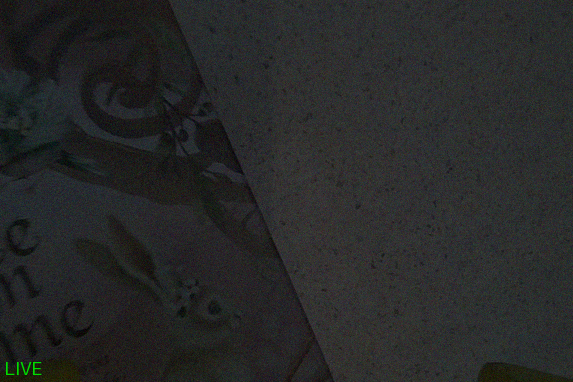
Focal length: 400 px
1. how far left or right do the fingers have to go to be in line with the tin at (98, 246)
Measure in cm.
5.4 cm to the left
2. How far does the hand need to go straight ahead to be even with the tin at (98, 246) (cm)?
~3.7 cm
